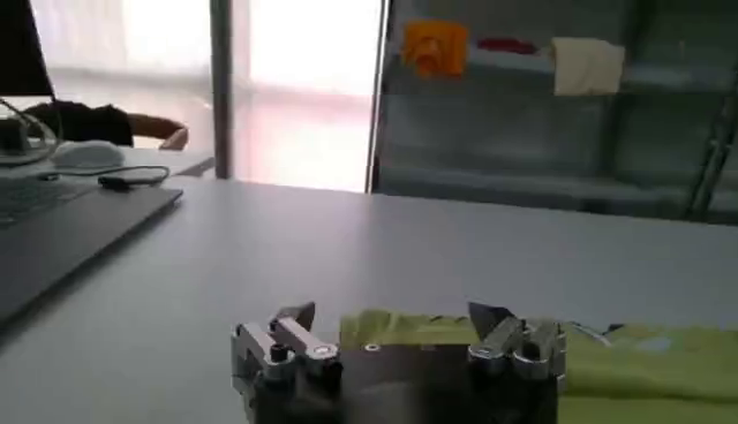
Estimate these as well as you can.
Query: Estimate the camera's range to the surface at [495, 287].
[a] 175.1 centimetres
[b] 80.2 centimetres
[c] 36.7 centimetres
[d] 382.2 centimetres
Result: c
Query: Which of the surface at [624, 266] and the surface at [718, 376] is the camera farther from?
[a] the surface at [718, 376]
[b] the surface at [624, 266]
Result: b
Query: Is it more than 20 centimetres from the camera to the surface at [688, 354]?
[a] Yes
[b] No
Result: a
